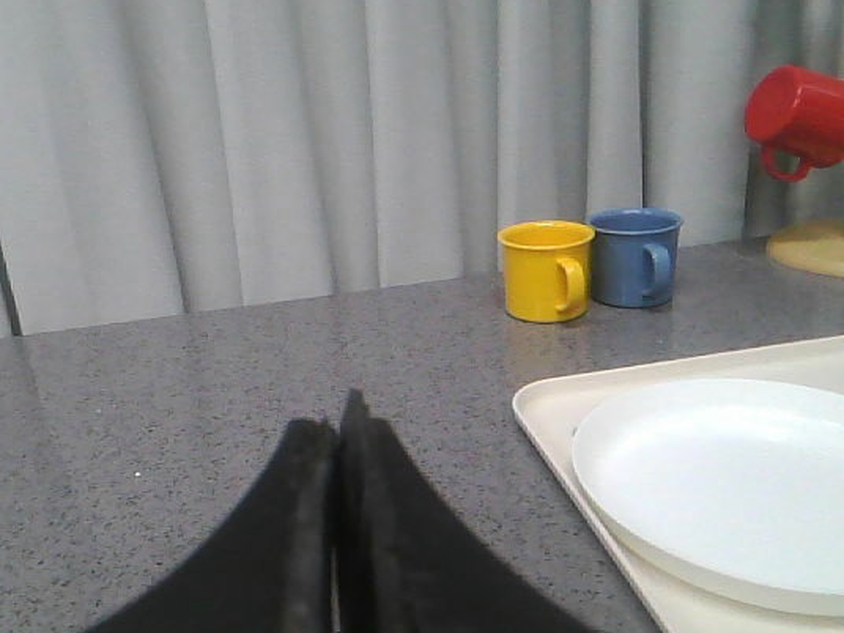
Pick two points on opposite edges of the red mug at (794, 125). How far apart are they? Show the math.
Actual size ~ 10.3 cm
Edge pixels: (794, 66), (794, 181)
Size in pixels = 181 - 66 = 115 px
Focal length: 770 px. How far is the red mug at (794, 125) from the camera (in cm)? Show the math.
Distance = focal length * actual size / size in pixels = 770 * 10.3 / 115 = 69.0 cm
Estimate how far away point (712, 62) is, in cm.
73.7
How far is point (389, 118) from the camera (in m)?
0.719
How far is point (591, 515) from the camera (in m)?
0.387
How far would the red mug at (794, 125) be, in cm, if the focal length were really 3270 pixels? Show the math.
Distance = focal length * actual size / size in pixels = 3270 * 10.3 / 115 = 292.9 cm
